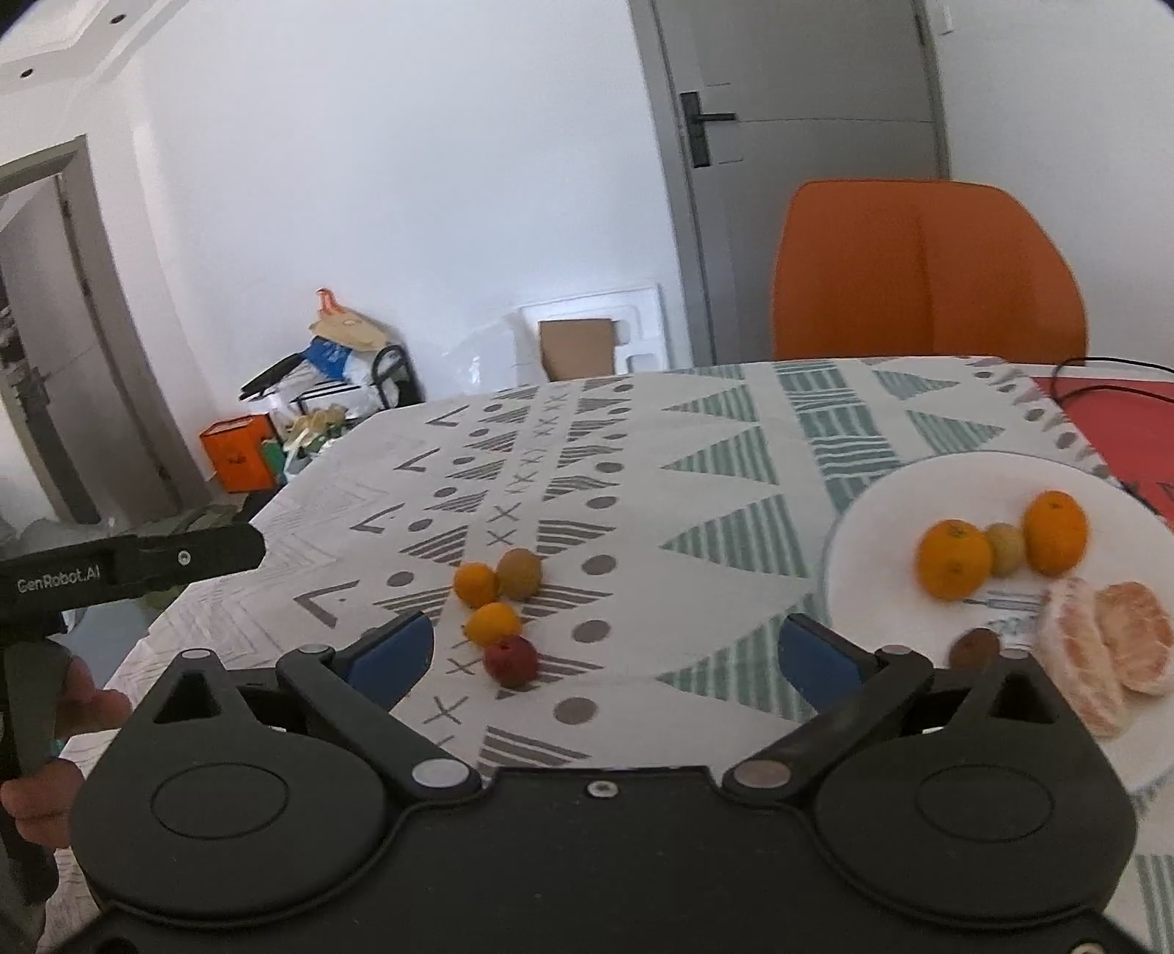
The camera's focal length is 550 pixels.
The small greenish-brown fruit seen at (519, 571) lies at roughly 28.7 cm from the camera.
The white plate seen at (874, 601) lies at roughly 20.9 cm from the camera.
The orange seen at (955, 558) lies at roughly 20.5 cm from the camera.
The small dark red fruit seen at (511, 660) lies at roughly 23.7 cm from the camera.
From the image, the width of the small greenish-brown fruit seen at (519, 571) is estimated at 2.4 cm.
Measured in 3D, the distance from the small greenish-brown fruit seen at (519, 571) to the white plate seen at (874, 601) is 17.7 cm.
